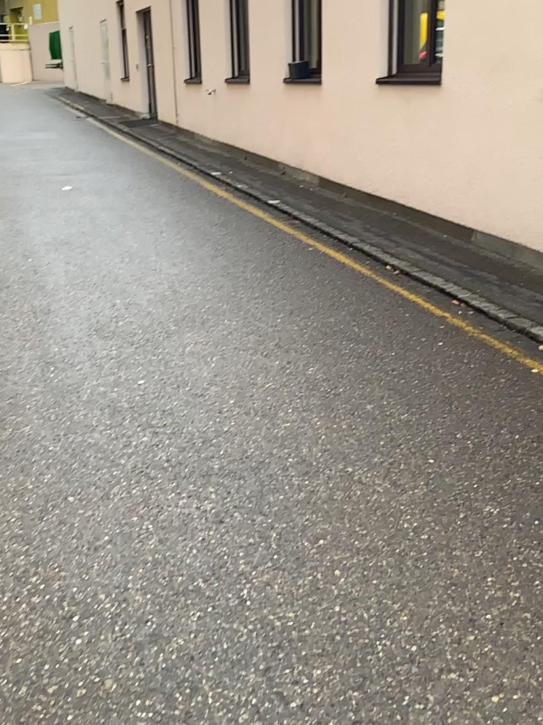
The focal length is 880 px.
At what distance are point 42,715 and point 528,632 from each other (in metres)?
1.29

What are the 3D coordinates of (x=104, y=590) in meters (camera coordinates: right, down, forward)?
(-0.49, 0.67, 2.62)

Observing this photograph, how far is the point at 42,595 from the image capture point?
2.59 meters

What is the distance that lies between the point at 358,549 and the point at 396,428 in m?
0.99

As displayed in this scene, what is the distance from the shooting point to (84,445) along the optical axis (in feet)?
11.7

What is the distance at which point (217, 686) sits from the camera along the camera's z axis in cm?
224

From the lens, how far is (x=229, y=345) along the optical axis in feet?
15.5

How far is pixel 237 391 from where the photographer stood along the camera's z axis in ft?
13.6

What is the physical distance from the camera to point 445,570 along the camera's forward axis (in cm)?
276

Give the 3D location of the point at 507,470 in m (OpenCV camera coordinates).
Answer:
(0.90, 0.41, 3.42)

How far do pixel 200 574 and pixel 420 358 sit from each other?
2201mm

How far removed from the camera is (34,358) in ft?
14.6

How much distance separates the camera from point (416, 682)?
7.44 feet

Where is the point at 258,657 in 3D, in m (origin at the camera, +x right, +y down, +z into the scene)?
(-0.03, 0.77, 2.35)

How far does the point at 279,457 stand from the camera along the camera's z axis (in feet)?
11.5
